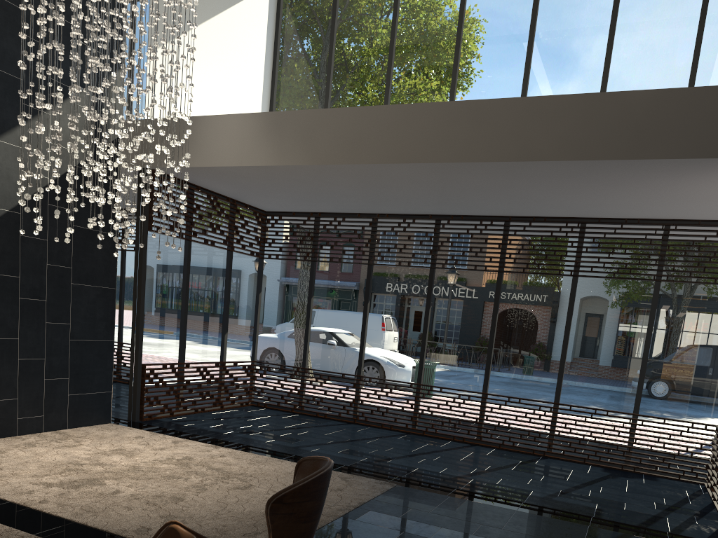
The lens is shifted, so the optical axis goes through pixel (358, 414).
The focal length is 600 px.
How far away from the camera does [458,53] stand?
7287mm

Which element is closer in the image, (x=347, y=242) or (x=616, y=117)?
(x=616, y=117)

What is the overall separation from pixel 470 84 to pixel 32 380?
596cm

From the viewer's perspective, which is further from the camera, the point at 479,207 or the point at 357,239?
the point at 357,239

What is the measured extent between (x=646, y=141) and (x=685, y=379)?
3.03 m

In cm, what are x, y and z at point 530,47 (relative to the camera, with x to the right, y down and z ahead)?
(197, -421, 695)

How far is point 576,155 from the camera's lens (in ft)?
15.6

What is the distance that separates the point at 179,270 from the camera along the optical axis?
731cm

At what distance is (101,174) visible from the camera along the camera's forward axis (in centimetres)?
439

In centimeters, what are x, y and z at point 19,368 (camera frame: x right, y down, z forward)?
(-315, -43, 560)

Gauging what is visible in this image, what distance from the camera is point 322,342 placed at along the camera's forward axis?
8.46 metres

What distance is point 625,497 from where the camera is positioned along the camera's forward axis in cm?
573

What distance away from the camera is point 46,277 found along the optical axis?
18.8 feet

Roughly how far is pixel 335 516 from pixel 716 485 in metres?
3.89

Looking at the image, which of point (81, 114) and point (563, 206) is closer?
point (81, 114)

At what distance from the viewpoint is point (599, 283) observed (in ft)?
22.6

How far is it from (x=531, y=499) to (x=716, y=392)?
2826 millimetres

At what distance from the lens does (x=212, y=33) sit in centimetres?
720

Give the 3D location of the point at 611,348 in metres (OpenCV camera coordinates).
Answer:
(2.88, -0.75, 6.91)

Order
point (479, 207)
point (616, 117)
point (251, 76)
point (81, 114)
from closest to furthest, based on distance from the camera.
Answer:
1. point (616, 117)
2. point (81, 114)
3. point (479, 207)
4. point (251, 76)

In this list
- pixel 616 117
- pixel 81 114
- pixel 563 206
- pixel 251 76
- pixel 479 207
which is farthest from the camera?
pixel 251 76

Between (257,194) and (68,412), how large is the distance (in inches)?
134

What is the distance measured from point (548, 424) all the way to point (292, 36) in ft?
20.4
